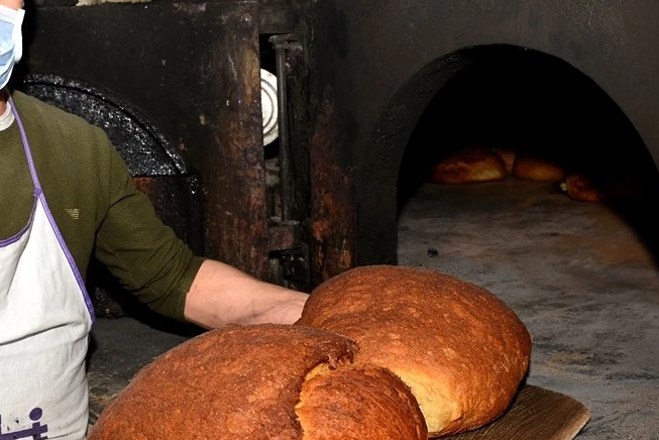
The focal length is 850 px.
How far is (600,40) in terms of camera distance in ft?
4.93

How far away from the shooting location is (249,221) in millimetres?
2023

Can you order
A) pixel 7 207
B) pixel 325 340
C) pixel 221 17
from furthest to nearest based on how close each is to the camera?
pixel 221 17 > pixel 7 207 > pixel 325 340

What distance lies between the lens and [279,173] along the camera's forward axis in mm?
2167

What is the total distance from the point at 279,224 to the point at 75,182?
1.95 feet

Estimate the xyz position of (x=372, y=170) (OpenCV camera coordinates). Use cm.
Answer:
(10, -12, 200)

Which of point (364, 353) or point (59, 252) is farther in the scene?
point (59, 252)

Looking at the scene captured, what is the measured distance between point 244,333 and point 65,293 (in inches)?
26.4

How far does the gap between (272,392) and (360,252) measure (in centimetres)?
110

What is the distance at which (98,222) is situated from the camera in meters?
1.74

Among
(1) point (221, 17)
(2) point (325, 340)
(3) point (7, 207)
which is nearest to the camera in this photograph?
(2) point (325, 340)

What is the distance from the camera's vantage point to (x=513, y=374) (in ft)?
4.29

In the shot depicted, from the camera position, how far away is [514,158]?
3.88m

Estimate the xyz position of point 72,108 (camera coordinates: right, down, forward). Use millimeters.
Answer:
(-631, -273, 2052)

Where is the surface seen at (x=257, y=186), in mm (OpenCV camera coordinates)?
(-170, -79, 1999)

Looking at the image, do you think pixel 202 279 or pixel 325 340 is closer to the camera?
pixel 325 340

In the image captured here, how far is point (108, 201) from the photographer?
1745mm

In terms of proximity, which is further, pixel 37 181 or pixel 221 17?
pixel 221 17

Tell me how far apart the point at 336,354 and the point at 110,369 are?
3.29ft

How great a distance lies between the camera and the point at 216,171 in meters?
2.03

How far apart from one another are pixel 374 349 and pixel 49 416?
76cm

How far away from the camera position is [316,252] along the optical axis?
2.15m

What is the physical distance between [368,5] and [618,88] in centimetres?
61
